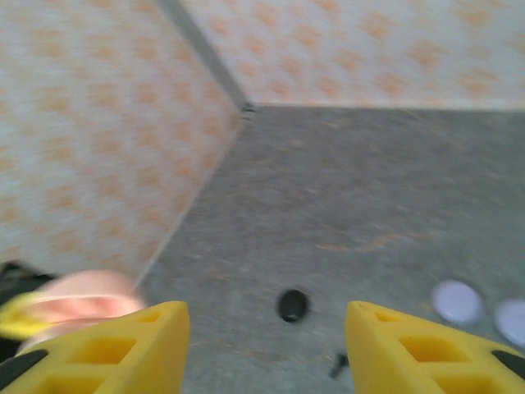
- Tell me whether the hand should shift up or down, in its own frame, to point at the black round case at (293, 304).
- It's down in the gripper's frame.
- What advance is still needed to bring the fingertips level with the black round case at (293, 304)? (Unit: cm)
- 29 cm or so.
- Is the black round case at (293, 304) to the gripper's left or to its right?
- For the black round case at (293, 304), it's right.
